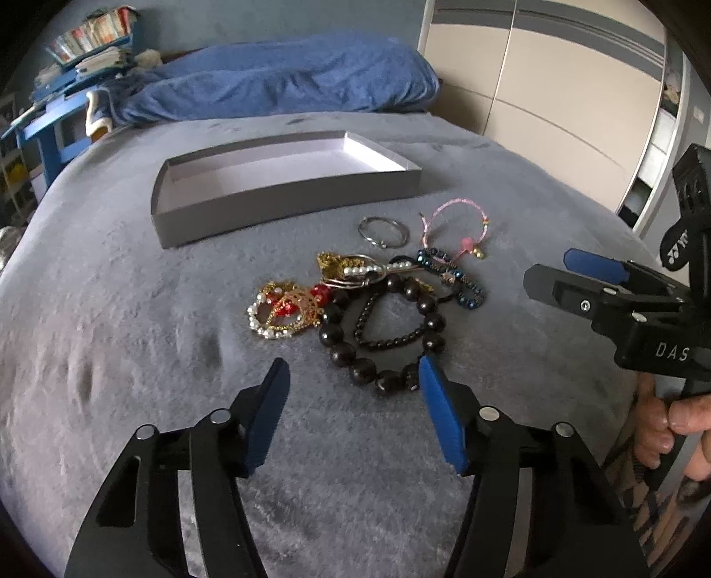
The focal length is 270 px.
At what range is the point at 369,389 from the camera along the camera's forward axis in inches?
5.63

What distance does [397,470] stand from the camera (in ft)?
0.361

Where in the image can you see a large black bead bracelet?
(386, 337)

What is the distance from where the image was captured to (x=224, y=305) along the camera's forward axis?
17.1cm

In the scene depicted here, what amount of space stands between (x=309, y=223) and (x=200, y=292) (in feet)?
0.390

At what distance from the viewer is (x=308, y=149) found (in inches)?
15.02

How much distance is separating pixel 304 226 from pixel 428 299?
13.4cm

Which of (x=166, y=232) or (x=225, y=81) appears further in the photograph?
(x=225, y=81)

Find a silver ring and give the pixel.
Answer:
(383, 231)

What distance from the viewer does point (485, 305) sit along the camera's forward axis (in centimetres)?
20.0

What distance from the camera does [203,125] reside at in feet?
1.878

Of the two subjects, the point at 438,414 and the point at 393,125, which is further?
the point at 393,125

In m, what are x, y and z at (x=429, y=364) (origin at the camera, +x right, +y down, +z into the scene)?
(0.030, 0.029, 0.108)

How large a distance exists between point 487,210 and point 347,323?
0.896 ft

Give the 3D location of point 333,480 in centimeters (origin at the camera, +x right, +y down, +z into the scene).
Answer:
(-1.0, 8.5, 10.5)

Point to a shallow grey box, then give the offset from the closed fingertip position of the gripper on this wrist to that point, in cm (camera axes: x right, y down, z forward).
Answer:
[284, 202], offset (-6.5, -11.9, 10.5)

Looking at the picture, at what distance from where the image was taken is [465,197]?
34.8cm

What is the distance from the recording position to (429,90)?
82.5 cm

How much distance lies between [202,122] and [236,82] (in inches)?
9.15

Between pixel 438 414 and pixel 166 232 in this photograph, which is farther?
pixel 166 232
